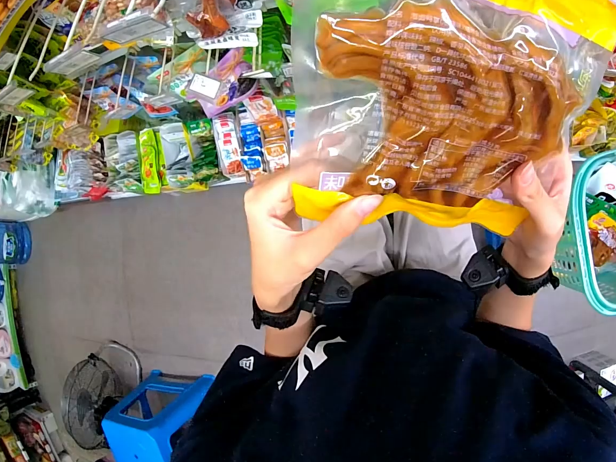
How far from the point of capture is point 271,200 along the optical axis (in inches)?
8.10

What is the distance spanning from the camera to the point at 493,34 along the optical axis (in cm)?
11.1

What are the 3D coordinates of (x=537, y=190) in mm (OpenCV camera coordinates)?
(138, -23, 165)

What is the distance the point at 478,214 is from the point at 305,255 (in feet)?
0.42

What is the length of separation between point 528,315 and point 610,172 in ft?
1.25

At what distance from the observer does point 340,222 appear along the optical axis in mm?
196

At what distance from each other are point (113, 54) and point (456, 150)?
832mm

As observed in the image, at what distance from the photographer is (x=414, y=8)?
0.349 feet

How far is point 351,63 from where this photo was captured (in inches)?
5.09

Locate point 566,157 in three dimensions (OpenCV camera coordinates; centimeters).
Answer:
(16.6, -4.6, 16.2)

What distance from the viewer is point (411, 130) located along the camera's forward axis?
0.504ft

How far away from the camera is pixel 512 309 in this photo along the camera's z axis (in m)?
0.31

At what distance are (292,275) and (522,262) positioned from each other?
0.20 metres

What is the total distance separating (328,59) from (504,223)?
0.587 ft

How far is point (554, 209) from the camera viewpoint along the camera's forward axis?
0.17m

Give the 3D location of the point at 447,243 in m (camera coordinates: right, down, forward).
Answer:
(0.254, 0.025, 0.566)

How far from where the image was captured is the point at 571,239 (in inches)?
19.15
